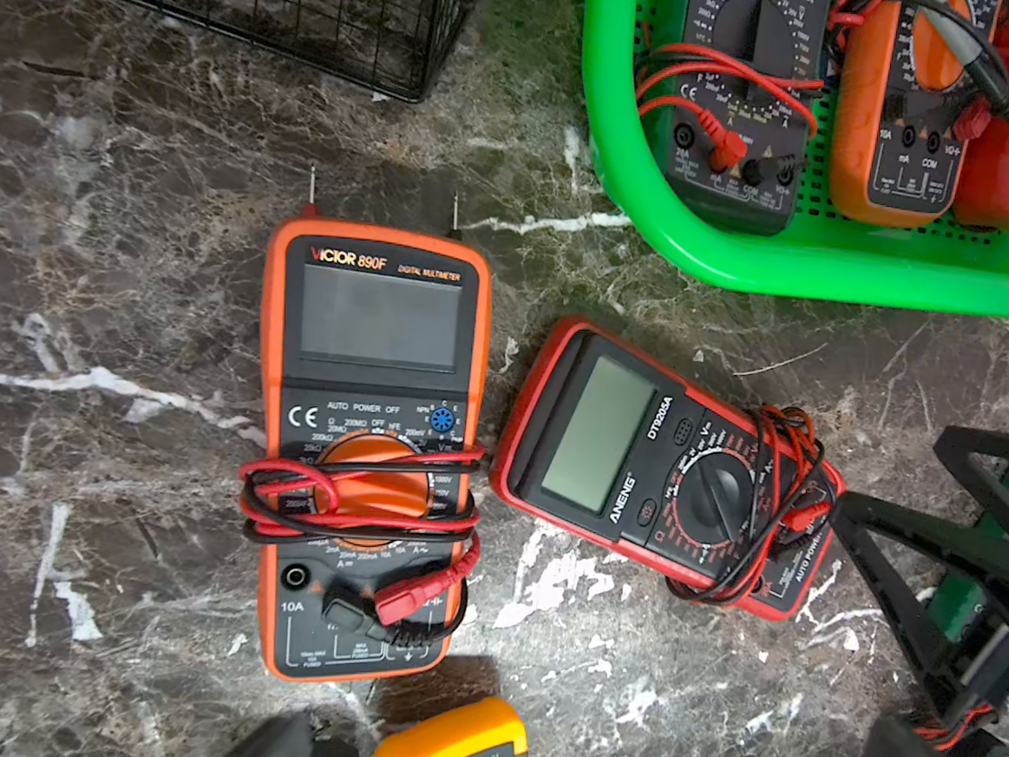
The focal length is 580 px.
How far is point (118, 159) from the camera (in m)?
0.215
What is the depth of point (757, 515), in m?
0.296
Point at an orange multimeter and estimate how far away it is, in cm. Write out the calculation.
Location: (357, 504)
Edges: (352, 678), (374, 226)
Size in pixels = sqrt((374 - 352)^2 + (678 - 226)^2) = 453 px
Actual size: about 16.7 cm
Depth = focal length * actual size / size in pixels = 580 * 16.7 / 453 = 21.4 cm
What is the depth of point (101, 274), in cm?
21.8
